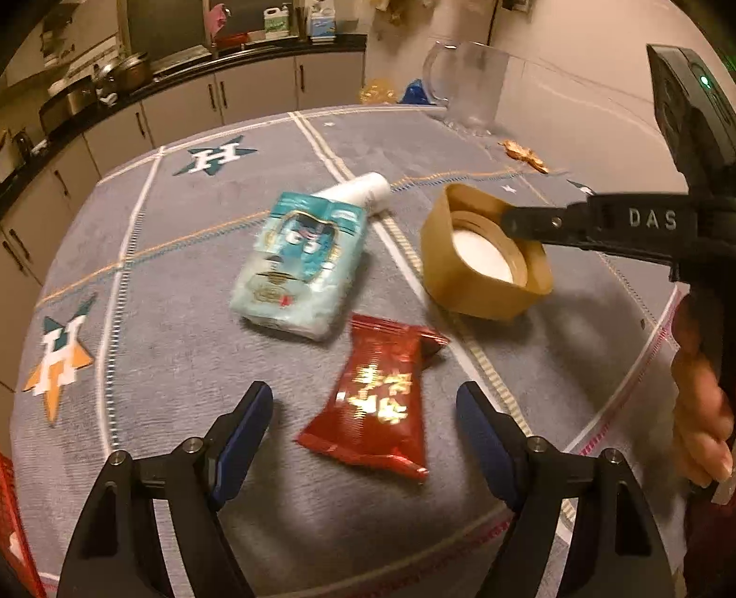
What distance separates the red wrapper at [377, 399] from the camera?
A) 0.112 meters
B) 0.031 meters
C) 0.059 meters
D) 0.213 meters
A

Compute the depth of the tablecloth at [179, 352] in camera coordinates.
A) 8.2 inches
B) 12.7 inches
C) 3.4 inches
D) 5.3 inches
D

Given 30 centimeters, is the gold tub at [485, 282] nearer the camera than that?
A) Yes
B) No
A

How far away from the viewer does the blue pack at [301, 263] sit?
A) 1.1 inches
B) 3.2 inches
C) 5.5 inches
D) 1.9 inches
C

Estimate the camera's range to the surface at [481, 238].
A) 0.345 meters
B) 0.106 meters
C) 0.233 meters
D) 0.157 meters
D

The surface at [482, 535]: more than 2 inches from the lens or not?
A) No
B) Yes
B

